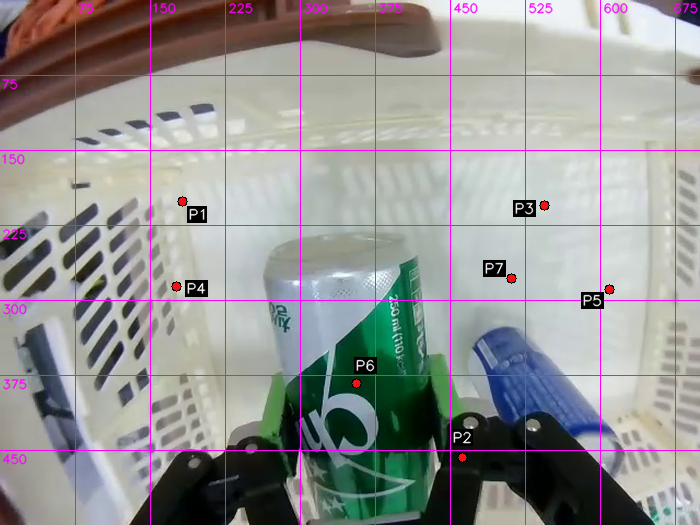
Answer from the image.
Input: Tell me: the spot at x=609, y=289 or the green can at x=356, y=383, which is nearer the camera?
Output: the green can at x=356, y=383
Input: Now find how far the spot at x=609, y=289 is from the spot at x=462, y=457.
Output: 23.7 cm
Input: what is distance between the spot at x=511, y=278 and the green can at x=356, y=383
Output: 18.0 cm
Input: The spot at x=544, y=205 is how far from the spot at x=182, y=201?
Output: 24.0 cm
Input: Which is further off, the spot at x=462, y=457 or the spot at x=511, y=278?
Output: the spot at x=511, y=278
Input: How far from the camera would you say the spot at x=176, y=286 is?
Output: 24.6 cm
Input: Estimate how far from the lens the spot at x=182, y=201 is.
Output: 24.2 cm
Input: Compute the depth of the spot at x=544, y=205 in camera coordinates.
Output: 24.1 cm
